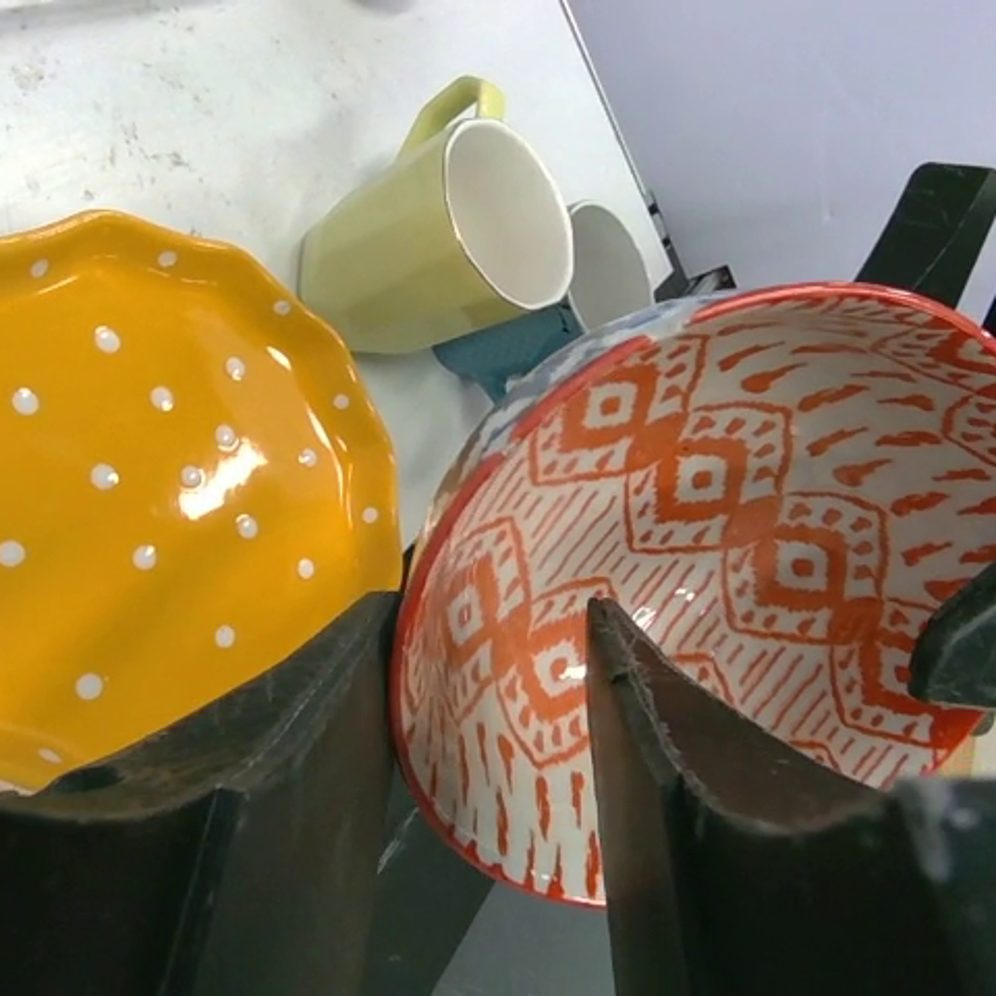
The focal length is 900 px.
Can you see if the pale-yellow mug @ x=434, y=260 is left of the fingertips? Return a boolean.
true
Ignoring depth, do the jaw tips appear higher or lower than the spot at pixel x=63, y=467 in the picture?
lower
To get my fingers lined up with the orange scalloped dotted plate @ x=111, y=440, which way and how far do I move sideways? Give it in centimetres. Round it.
left by 13 cm
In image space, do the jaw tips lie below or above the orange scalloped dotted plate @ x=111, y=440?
below
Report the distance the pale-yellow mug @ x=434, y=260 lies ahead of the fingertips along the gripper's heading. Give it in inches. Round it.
roughly 9 in
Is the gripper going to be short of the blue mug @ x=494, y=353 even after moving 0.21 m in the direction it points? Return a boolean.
true
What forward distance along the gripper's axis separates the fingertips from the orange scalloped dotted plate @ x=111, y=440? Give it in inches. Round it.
roughly 5 in
